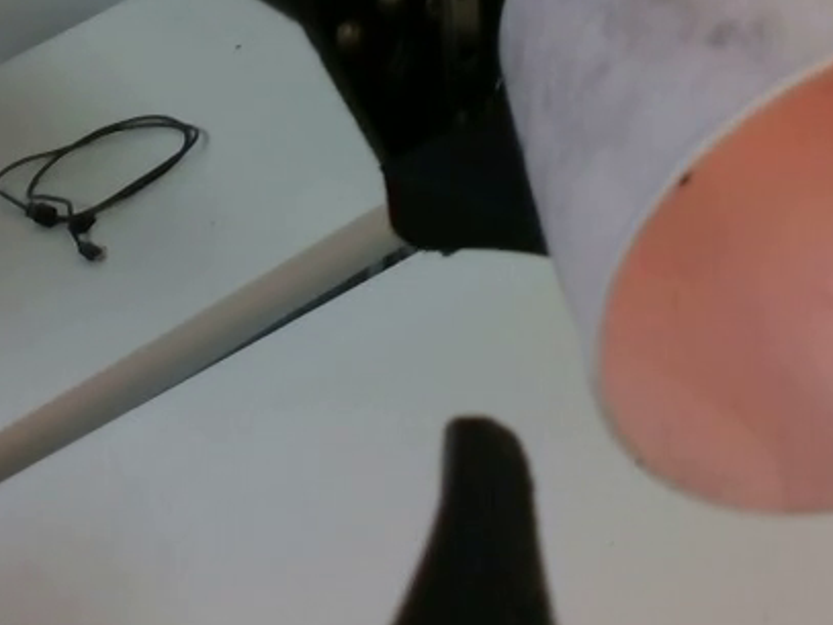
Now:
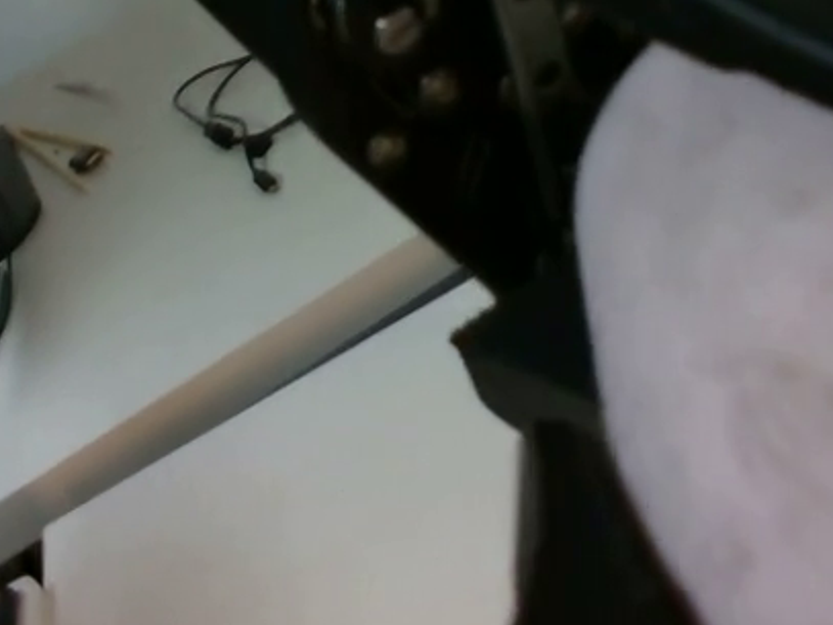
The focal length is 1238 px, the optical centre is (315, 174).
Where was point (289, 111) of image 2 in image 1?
[114, 192]
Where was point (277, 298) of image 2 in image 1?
[103, 347]
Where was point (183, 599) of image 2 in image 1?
[23, 600]
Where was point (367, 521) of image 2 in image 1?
[199, 520]
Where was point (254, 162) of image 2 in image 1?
[78, 236]
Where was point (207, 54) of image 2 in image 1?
[19, 147]
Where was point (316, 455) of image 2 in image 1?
[147, 473]
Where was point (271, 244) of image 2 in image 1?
[94, 304]
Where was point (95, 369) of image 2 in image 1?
out of view
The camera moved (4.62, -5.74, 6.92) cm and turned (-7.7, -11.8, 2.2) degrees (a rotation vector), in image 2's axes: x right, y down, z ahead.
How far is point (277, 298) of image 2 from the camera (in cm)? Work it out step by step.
In image 1: (103, 347)
Lens distortion: small
With the camera's turn undone = (103, 347) rotated by (7.7, 11.8, -2.2) degrees = (365, 181)
Parallax in y = 181 - 298 = -117 px
Pixels from centre = 181 - 174 = 7 px
Depth = (focal length * move down - pixels from centre * move ahead) / parallax = (1238 * (-5.74) - 7 * 6.92) / (-117) = (-7106.12 - 48.44) / (-117) = -7154.56 / (-117) = 61.2 cm
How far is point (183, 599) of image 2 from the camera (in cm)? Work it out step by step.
In image 1: (23, 600)
Lens distortion: small
With the camera's turn undone = (23, 600) rotated by (7.7, 11.8, -2.2) degrees = (301, 418)
Parallax in y = 418 - 599 = -181 px
Pixels from centre = 418 - 174 = 244 px
Depth = (focal length * move down - pixels from centre * move ahead) / parallax = (1238 * (-5.74) - 244 * 6.92) / (-181) = (-7106.12 - 1688.48) / (-181) = -8794.6 / (-181) = 48.6 cm
